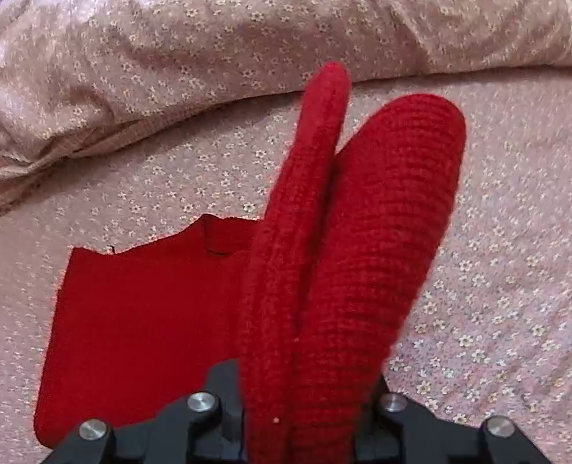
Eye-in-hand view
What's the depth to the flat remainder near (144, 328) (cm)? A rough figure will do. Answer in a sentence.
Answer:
The estimated depth of the flat remainder near (144, 328) from the camera is 31 cm.
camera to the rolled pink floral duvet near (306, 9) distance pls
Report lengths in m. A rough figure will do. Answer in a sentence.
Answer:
The rolled pink floral duvet near (306, 9) has a depth from the camera of 0.32 m.
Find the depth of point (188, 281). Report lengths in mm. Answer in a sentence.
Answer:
From the viewpoint of this photo, point (188, 281) is 328 mm away.
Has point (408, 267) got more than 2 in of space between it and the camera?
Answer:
yes
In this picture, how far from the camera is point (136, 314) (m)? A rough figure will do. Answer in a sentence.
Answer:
Measured from the camera, point (136, 314) is 0.32 m away.
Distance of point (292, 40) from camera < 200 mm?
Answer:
no
